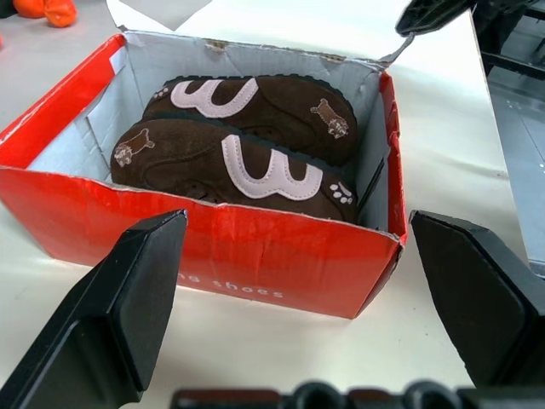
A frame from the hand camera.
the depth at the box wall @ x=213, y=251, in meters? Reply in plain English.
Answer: 0.169 metres from the camera.
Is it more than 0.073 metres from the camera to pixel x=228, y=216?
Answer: yes
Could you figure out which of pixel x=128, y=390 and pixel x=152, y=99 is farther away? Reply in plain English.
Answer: My answer is pixel x=152, y=99.
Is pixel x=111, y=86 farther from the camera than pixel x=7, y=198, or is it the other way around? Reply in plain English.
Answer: That would be pixel x=111, y=86.
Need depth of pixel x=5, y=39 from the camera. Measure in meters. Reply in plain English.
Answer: 0.395 metres from the camera.
